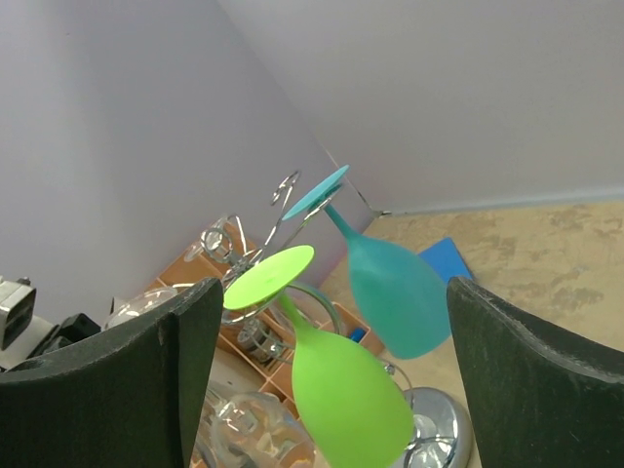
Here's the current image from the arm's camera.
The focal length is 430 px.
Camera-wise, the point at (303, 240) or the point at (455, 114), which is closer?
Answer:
The point at (455, 114)
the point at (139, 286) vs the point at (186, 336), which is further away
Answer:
The point at (139, 286)
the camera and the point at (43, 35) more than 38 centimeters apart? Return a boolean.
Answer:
True
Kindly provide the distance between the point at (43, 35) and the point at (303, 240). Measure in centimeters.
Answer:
62.2 centimeters
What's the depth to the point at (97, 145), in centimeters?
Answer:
80.3 centimeters
